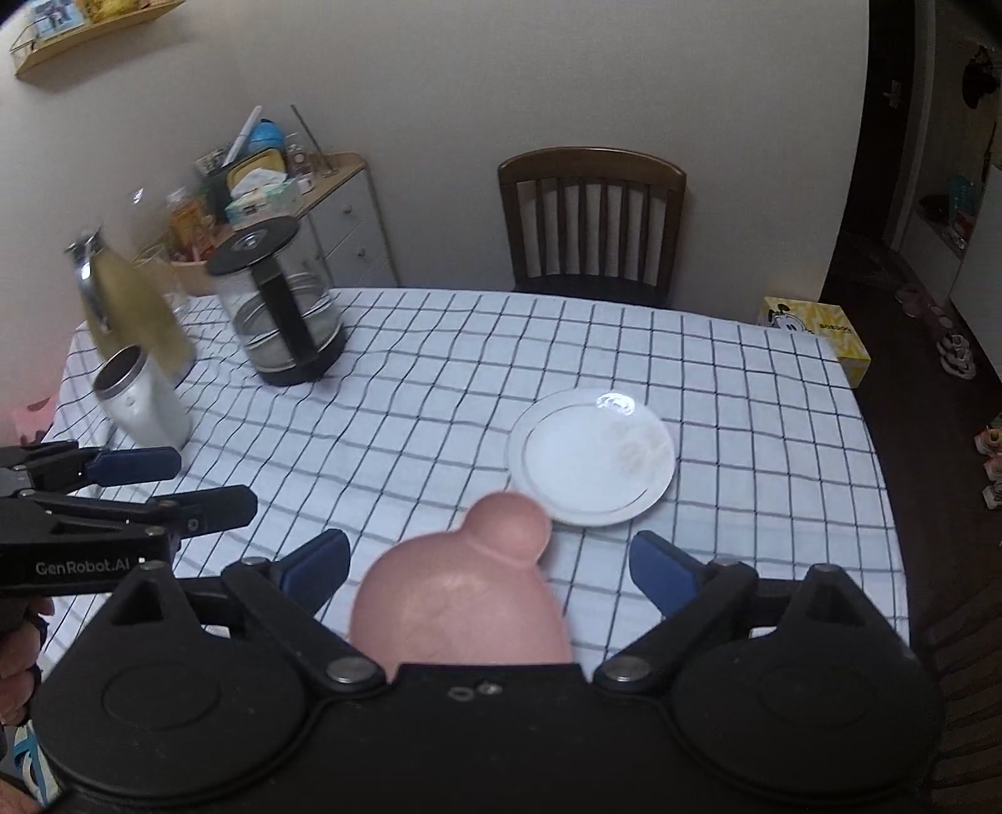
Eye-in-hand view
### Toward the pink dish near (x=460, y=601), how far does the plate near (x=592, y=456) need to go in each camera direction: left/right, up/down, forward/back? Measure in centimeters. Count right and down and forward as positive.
-12.0, +11.2, -7.7

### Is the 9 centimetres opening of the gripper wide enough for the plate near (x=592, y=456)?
no

